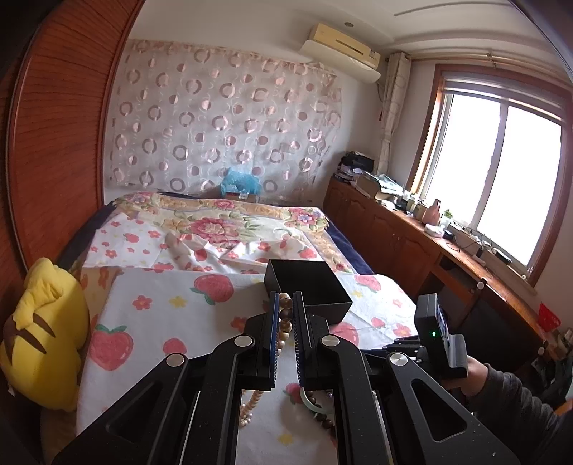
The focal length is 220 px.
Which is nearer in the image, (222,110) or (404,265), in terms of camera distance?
(404,265)

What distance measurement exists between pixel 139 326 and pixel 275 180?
6.810 ft

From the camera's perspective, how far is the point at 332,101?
190.0 cm

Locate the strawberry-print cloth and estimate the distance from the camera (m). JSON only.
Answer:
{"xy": [161, 322], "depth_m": 0.290}

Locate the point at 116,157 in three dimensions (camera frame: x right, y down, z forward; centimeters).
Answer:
(-160.3, -81.6, 150.2)

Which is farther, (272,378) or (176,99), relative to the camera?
(176,99)

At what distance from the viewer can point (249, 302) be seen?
1.272 ft

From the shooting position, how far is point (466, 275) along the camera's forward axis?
43.29 inches

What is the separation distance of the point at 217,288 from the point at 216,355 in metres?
0.346

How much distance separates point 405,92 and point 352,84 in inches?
22.85

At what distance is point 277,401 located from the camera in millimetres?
234

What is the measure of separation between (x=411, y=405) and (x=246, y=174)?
2.208 m

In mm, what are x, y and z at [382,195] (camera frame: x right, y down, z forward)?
(844, -417, 1765)

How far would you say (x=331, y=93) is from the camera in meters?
1.848

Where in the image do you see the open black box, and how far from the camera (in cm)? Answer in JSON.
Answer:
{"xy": [311, 286], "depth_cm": 46.6}

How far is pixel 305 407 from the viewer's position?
0.232m

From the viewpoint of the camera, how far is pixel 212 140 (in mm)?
1793

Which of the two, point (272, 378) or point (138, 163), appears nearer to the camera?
point (272, 378)

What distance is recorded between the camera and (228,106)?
1.669m

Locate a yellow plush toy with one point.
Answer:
(43,333)

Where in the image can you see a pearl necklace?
[285,316]
